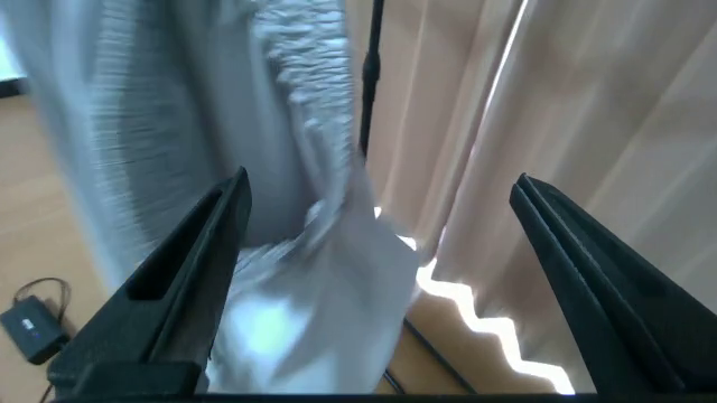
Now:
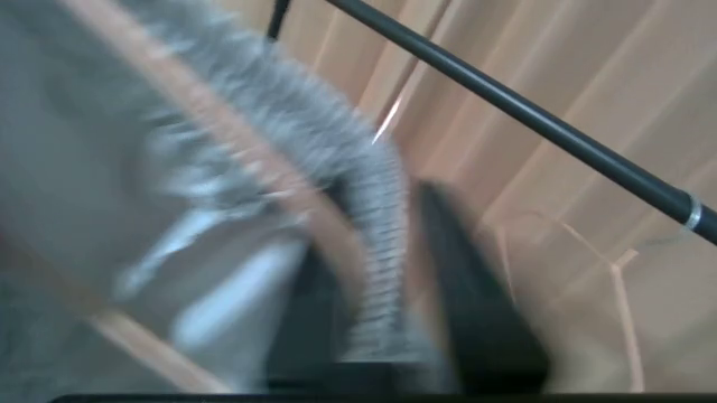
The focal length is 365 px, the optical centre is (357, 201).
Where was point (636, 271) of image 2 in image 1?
out of view
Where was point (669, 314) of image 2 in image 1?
out of view
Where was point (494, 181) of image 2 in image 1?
[681, 39]
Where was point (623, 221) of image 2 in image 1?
out of view
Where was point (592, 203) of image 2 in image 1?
out of view
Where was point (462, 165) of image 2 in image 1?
[629, 31]
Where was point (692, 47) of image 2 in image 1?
out of view
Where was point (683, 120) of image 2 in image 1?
out of view
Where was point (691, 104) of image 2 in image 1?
out of view
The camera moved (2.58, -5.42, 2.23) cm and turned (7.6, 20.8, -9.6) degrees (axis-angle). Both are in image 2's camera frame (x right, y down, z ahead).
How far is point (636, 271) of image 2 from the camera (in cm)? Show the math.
Same point in image 1: out of view, so can't triangulate
Depth ≈ 57.0 cm
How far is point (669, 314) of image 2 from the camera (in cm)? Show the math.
Same point in image 1: out of view, so can't triangulate
Depth ≈ 56.6 cm
